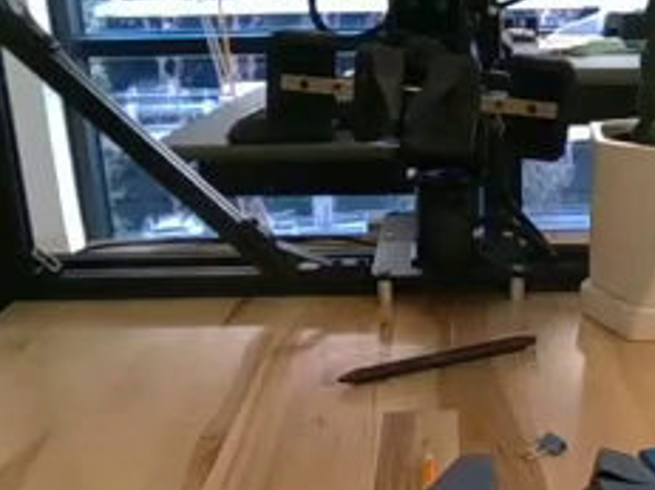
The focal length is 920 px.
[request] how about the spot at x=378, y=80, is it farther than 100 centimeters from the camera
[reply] nope
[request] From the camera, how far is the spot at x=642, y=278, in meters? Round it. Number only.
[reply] 0.63
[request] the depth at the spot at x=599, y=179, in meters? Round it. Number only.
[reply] 0.65
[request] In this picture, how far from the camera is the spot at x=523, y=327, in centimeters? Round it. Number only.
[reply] 67
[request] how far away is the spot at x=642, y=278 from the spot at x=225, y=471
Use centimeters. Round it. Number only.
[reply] 32
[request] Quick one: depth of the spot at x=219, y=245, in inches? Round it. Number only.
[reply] 34
